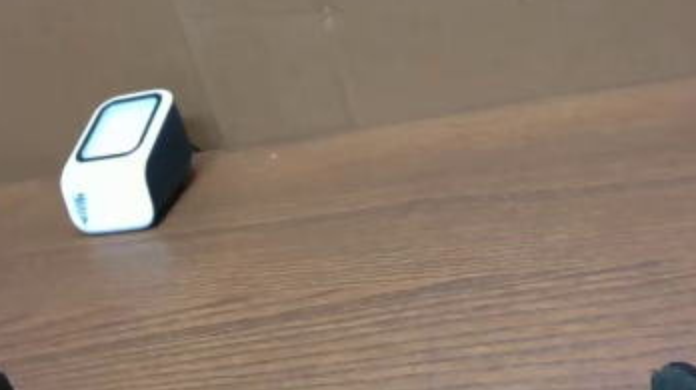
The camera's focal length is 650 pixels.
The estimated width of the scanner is 0.129 m.
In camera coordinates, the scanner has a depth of 0.570 m.
